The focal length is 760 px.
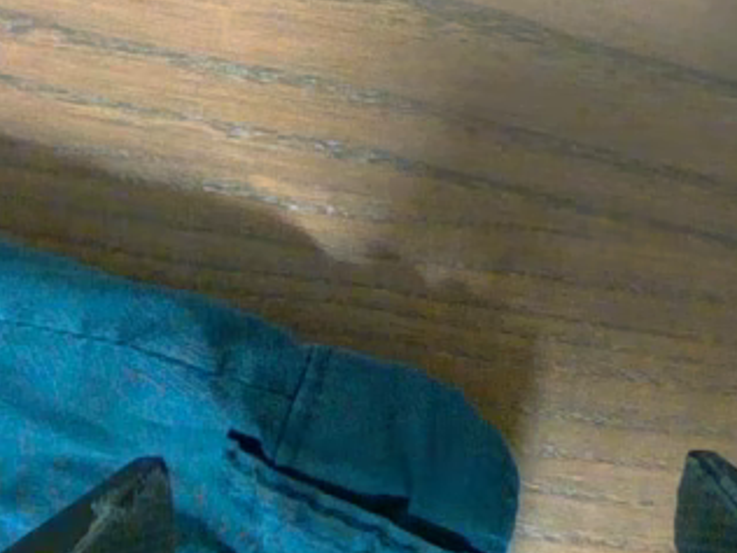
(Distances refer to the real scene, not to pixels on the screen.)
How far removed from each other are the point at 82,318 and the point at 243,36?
0.062m

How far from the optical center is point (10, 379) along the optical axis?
0.140 metres

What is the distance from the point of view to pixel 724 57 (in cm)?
14.1

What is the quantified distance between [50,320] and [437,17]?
9.1cm

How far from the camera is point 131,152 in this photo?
0.153 meters

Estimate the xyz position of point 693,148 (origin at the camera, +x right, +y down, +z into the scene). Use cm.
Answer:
(6.3, -2.5, 14.2)

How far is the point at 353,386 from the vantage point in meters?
0.135

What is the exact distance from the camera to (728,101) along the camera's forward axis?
141 millimetres

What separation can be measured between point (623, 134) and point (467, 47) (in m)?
0.035

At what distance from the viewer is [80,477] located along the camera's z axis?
5.69 inches

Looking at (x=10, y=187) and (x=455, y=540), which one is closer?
(x=455, y=540)

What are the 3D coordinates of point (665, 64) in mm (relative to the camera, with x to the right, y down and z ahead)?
(58, -41, 142)

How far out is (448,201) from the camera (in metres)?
0.147

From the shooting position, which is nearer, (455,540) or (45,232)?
(455,540)

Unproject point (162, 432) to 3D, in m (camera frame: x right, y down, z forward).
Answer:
(-0.036, 0.028, 0.139)

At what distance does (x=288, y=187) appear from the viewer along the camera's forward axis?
0.150m

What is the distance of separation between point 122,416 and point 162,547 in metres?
0.047

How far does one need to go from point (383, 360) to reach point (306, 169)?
0.135 feet

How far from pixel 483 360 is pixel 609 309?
0.026 m

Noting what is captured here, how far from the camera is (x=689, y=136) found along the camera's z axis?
142 mm
